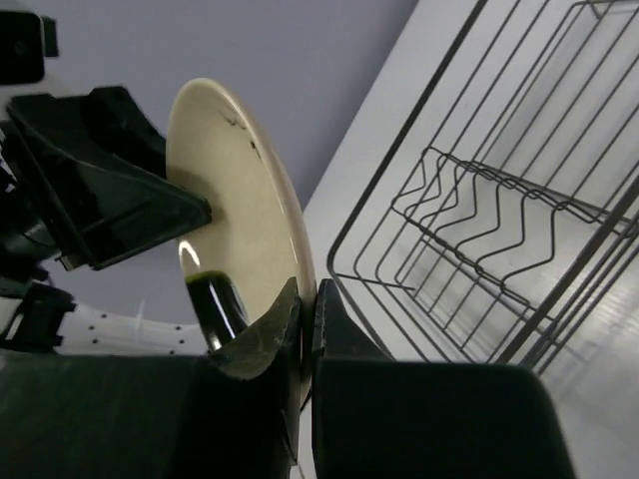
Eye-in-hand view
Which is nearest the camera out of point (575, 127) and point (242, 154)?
point (242, 154)
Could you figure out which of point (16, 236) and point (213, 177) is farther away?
point (16, 236)
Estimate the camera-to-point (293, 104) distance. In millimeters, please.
806
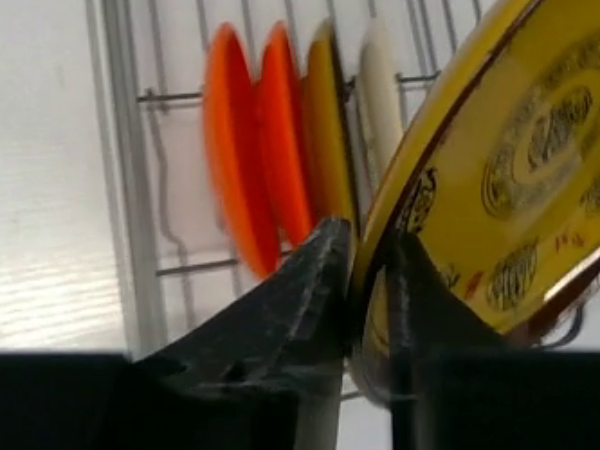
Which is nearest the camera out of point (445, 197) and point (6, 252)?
point (445, 197)
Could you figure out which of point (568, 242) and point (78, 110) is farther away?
point (78, 110)
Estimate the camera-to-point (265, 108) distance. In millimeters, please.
351
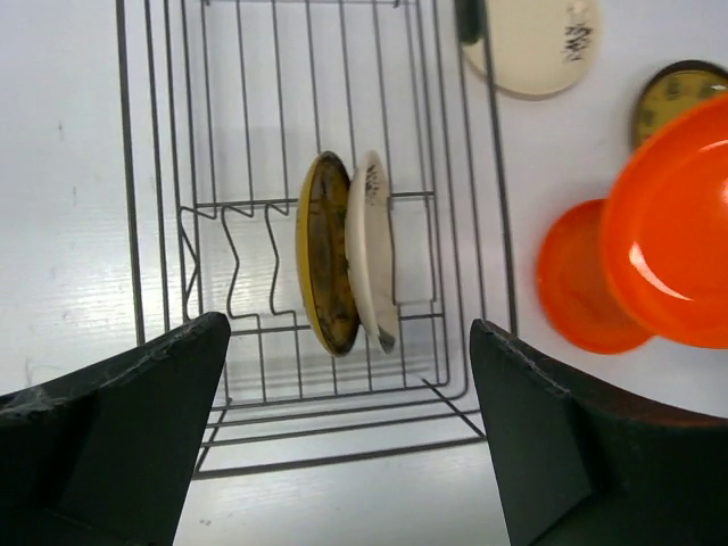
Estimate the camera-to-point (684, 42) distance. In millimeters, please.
475
